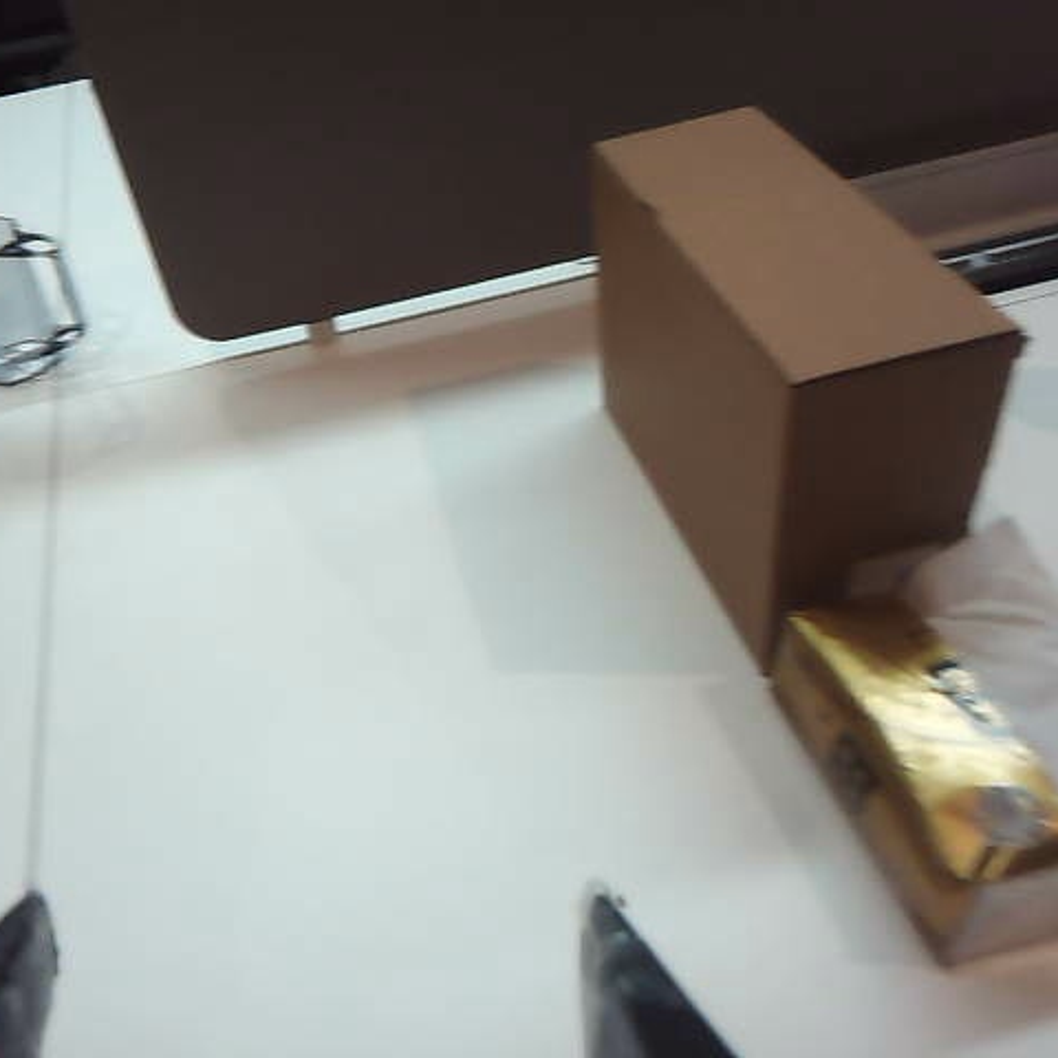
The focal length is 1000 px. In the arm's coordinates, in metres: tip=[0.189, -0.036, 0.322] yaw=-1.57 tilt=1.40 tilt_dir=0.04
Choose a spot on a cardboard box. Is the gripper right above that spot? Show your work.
Cardboard box: at (792, 364)
Going straight down, the gripper lands: below the picture
Error right in the picture ~ 0.127 m
Error up in the picture ~ 0.281 m
Picture right, in the arm's axes = (cos(yaw), sin(yaw)) = (cos(-1.57), sin(-1.57)) = (0.001, -1.000)
Picture up, in the arm's axes = (-sin(yaw), cos(yaw)) = (1.000, 0.001)
Move = error right * picture right + error up * picture up = 0.127 * (0.001, -1.000) + 0.281 * (1.000, 0.001) = (0.281, -0.127) m
New position = tip + move = (0.189, -0.036) + (0.281, -0.127) = (0.470, -0.163) m
Distance to move = sqrt(0.281**2 + (-0.127)**2) = 0.308 m
Lined up (within 0.02 m)? 0.308 >= 0.02, so no
